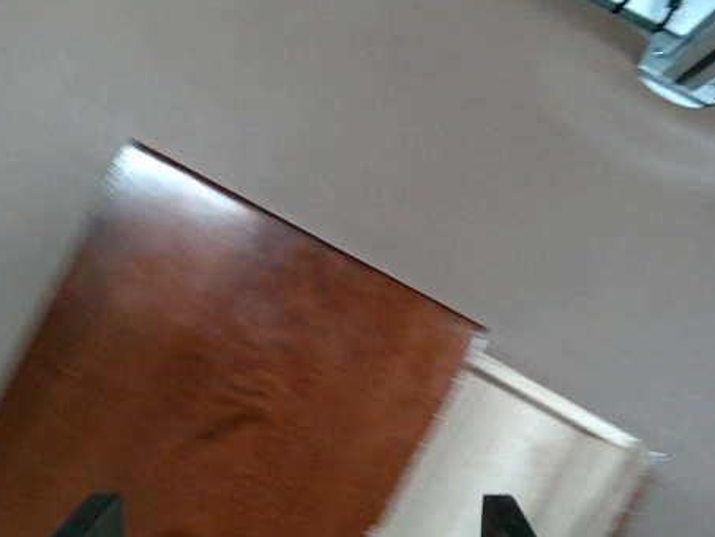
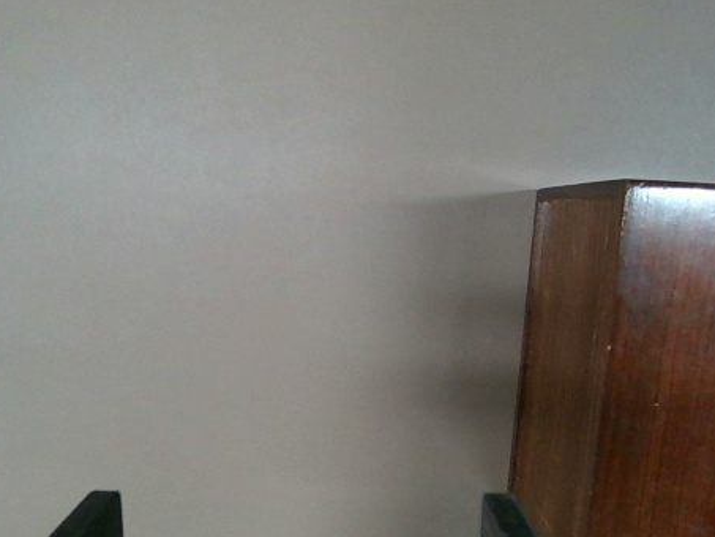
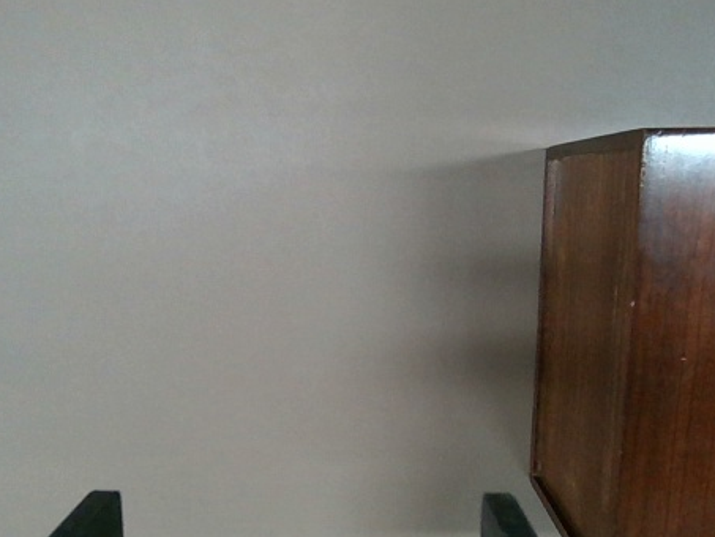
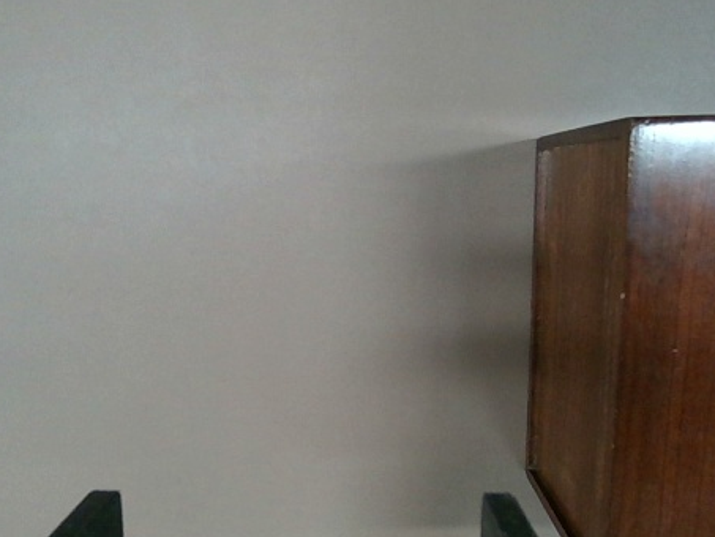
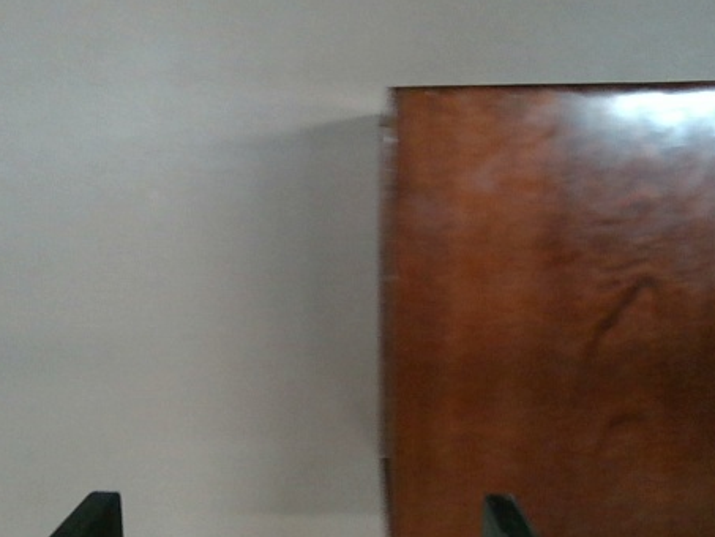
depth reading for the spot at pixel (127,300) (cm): 59.6
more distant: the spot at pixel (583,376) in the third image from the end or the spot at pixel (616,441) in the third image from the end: spot at pixel (583,376) in the third image from the end
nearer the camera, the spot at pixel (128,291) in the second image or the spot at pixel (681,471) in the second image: spot at pixel (681,471) in the second image
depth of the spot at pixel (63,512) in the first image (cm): 37.2
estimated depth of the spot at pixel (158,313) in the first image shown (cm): 38.2
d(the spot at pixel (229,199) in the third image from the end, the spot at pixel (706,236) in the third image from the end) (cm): 41.2
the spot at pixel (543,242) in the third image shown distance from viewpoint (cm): 60.8
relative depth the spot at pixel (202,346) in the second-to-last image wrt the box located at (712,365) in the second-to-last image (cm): 21.7
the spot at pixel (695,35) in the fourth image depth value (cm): 58.0
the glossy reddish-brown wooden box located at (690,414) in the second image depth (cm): 41.9
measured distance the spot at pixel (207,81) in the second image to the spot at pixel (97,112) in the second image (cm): 11.7
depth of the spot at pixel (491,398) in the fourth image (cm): 63.0
